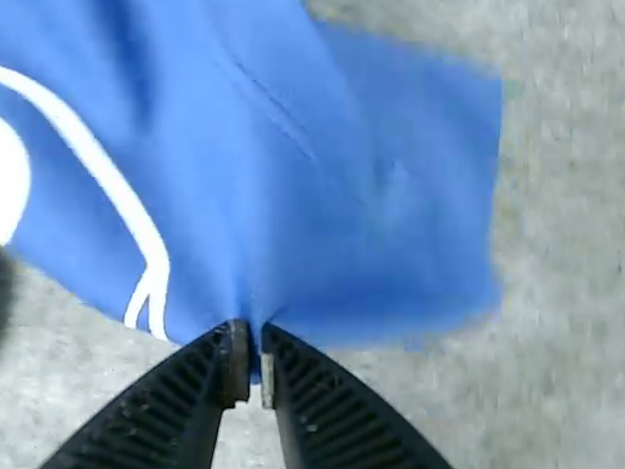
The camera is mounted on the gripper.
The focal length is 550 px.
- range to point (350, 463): 0.085 meters
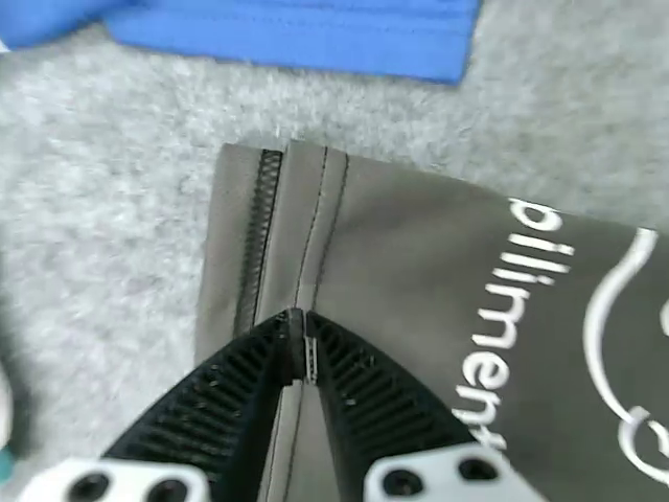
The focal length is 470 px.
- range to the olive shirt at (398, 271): 0.150 meters
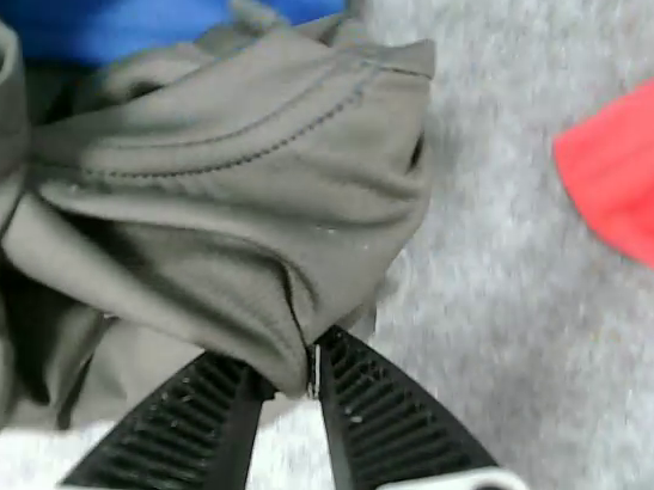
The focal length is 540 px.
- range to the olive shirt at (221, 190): 0.122 meters
